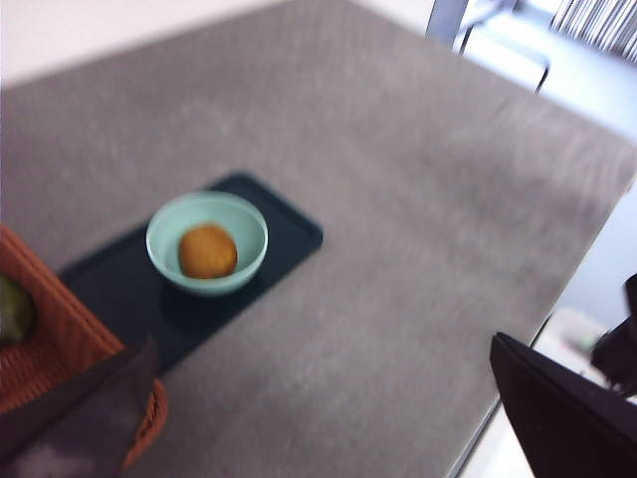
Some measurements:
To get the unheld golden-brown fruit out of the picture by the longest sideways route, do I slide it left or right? Right
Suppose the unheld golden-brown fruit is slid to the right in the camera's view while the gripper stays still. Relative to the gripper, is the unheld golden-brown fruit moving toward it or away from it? Toward it
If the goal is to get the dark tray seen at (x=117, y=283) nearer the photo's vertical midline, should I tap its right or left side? Left
